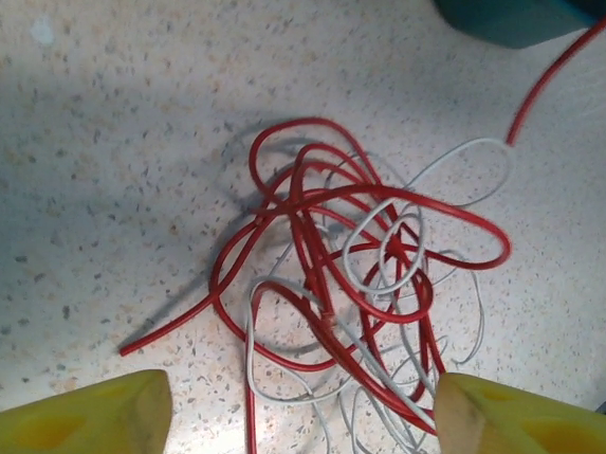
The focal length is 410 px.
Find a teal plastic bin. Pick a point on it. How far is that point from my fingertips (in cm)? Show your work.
Where the fingertips would meet: at (301, 394), depth ≈ 9.3 cm
Teal plastic bin: at (511, 18), depth ≈ 27.2 cm
Forward = object depth − fingertip depth = 27.2 − 9.3 = 17.9 cm
Right of the fingertips ≈ 14.2 cm
Down from the fingertips ≈ -18.4 cm
Total distance = √(forward² + right² + down²) = √(17.9² + 14.2² + (-18.4)²) = 29.3 cm
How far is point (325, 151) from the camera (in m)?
0.212
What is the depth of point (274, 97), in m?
0.195
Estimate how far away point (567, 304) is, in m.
0.387
